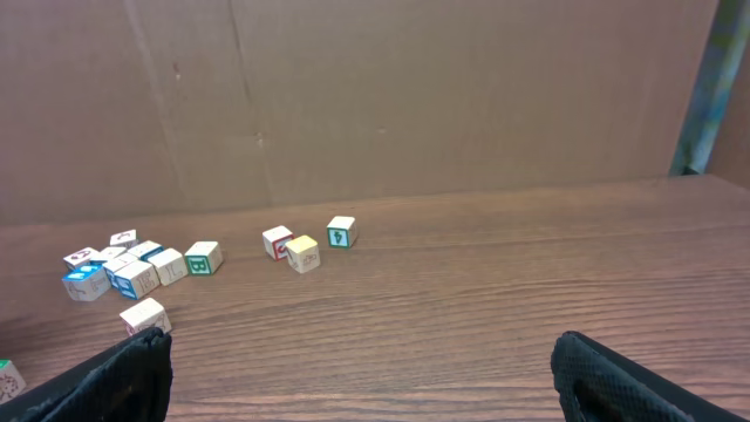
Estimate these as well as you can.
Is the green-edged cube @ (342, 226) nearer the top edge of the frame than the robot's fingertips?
Yes
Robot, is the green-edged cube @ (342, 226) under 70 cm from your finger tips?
Yes
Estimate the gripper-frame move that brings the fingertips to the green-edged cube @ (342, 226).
Left by 4.0 cm; down by 15.3 cm; forward by 36.4 cm
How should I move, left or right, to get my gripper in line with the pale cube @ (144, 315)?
Left
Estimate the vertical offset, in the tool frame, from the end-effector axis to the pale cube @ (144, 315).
Down by 17.0 cm
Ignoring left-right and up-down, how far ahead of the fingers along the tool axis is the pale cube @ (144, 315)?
Roughly 21.1 cm
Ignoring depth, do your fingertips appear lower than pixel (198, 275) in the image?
Yes
